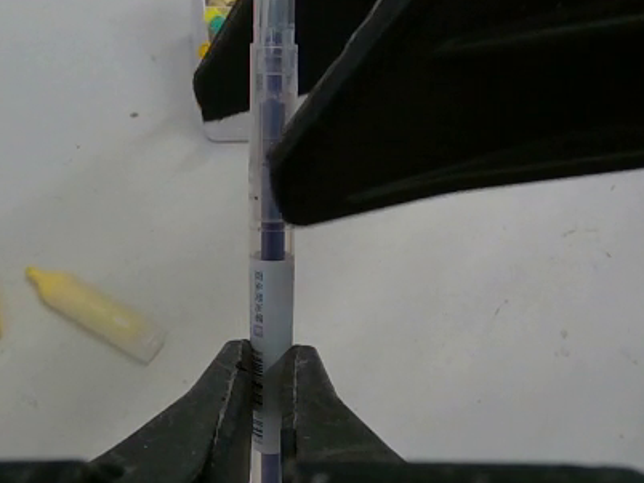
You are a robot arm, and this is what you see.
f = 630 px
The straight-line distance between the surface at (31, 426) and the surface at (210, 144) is 10.2 inches.
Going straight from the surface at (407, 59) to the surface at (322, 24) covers 2.8 inches.
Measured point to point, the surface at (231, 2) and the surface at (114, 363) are 10.9 inches apart.
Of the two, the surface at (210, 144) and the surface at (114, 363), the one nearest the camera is the surface at (114, 363).
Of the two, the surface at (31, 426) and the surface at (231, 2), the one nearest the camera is the surface at (31, 426).
